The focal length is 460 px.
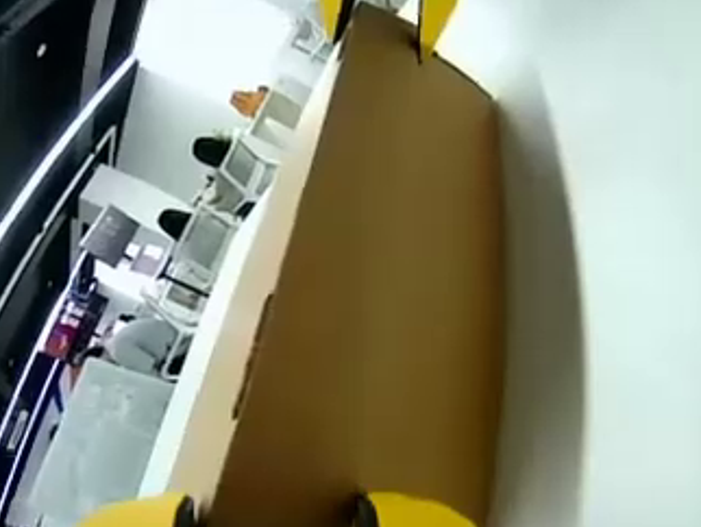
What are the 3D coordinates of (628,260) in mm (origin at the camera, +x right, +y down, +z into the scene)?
(112, -3, 159)

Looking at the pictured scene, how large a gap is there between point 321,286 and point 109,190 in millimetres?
6087

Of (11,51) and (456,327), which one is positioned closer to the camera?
(456,327)

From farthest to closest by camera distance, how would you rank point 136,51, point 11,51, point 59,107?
point 136,51 > point 59,107 > point 11,51

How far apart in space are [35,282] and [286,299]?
621.8cm

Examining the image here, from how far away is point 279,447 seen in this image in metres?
0.115

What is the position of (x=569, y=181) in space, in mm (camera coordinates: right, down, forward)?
(111, -41, 209)

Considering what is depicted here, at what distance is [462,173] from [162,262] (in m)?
3.867

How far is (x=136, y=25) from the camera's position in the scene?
4781 mm

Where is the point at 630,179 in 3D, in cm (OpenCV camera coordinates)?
(12.5, -3.8, 17.2)

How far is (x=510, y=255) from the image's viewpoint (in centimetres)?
22.7

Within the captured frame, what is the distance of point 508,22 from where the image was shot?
0.333 metres

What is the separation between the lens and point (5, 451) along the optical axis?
13.546 feet

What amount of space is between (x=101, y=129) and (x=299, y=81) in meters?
2.568

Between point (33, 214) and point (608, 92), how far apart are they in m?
5.567

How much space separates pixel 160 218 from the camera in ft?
10.087

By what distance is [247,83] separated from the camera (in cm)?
529.6

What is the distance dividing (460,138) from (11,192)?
4.684 meters

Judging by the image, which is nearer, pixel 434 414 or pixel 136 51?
pixel 434 414

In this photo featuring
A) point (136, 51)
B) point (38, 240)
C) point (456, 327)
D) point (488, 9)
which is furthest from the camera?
point (136, 51)

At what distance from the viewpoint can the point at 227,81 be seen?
17.354ft

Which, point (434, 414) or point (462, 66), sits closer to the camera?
point (434, 414)

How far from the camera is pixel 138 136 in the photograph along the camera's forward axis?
5830 millimetres
